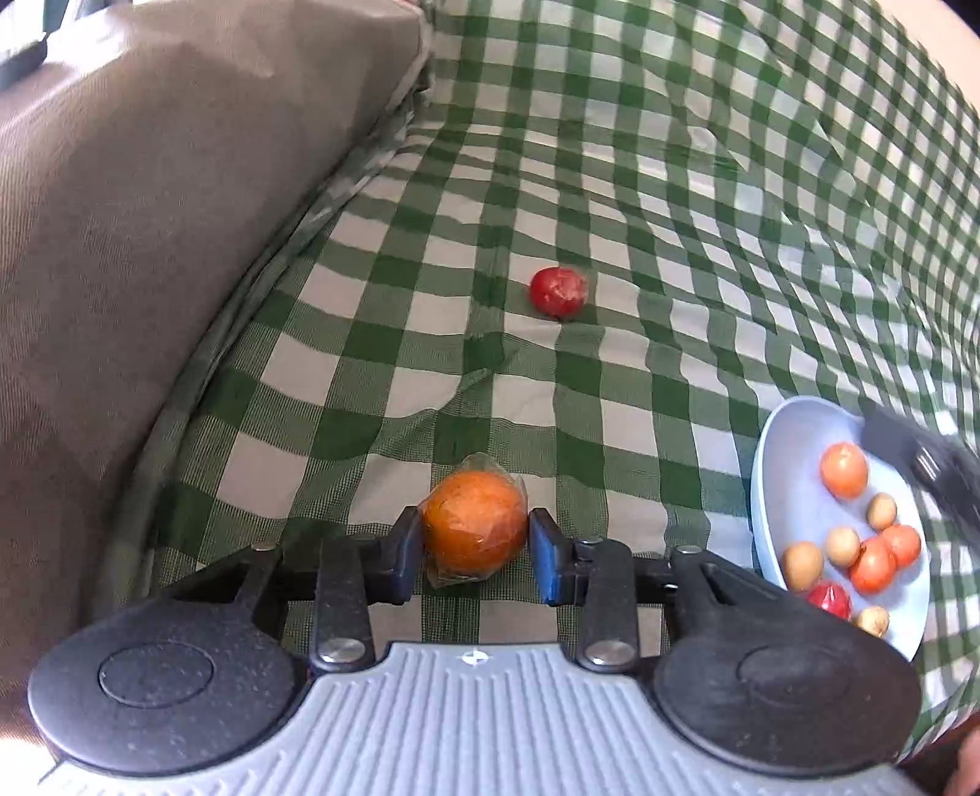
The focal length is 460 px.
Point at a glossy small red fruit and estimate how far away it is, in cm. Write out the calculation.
Location: (559, 291)
Edges: (531, 282), (585, 299)
Size in pixels = √((585 − 531)² + (299 − 282)²) = 57 px
True size ≈ 3.4 cm
Distance from the camera = focal length × true size ÷ size in pixels = 460 × 3.4 ÷ 57 = 27.4 cm
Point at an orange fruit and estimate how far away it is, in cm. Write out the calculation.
Location: (474, 515)
Edges: (474, 470), (474, 576)
Size in pixels = 576 − 470 = 106 px
True size ≈ 3.5 cm
Distance from the camera = focal length × true size ÷ size in pixels = 460 × 3.5 ÷ 106 = 15.2 cm
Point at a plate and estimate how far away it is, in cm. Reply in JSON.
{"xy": [794, 507], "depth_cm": 23.1}
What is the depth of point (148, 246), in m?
0.130
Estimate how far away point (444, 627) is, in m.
0.160
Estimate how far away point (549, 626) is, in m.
0.168
